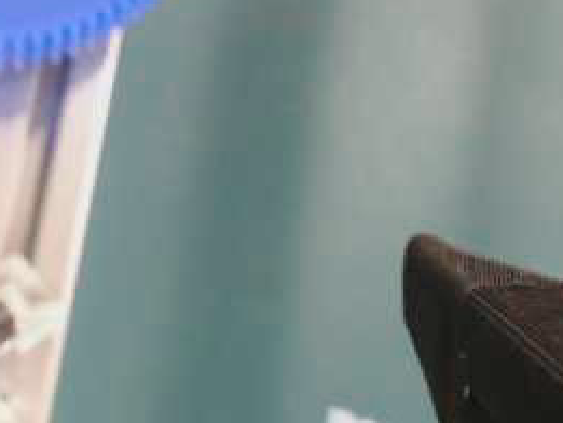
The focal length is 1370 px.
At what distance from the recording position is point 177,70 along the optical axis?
37.9 cm

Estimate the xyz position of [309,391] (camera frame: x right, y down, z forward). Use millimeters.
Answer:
(7, 46, 352)

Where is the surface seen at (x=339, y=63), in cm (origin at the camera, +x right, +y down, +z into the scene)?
(1.6, -4.2, 38.9)

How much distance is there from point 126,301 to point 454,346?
0.701 feet

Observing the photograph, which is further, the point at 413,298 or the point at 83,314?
the point at 83,314

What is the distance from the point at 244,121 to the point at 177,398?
0.080 m

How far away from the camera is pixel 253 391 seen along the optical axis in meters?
0.349

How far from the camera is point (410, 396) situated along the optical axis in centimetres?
35.6

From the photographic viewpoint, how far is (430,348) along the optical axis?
157 millimetres

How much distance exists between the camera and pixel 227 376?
34.9 cm

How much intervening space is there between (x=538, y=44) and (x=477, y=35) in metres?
0.018

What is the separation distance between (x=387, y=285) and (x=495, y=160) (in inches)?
2.00

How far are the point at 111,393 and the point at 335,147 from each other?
9.3 centimetres

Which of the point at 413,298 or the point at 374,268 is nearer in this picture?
the point at 413,298

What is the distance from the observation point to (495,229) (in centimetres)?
37.9

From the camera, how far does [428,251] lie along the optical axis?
15.6 cm

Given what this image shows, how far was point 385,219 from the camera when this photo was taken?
0.374 m

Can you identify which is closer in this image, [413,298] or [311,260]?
[413,298]

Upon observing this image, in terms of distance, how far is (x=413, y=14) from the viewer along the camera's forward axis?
39.9 centimetres

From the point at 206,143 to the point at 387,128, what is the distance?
5.2 centimetres

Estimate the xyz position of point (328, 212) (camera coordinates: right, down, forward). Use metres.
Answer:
(0.013, 0.000, 0.372)
